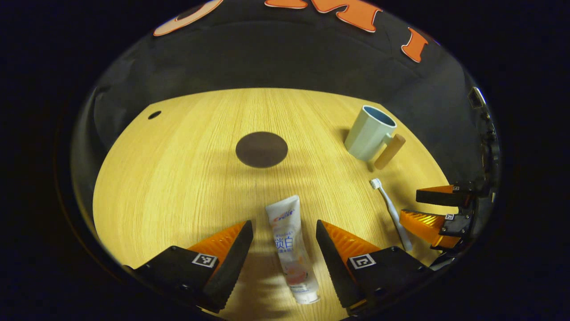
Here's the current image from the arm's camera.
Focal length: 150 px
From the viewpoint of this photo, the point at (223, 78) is 34.6 centimeters away.
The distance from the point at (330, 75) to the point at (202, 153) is 47.4 centimeters.
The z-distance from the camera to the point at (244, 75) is 35.4 centimeters.
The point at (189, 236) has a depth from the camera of 13.1 centimeters.
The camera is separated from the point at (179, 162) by 20.1 centimeters.
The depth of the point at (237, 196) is 17.9 centimeters.
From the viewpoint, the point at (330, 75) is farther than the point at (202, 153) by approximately 16.5 centimeters.
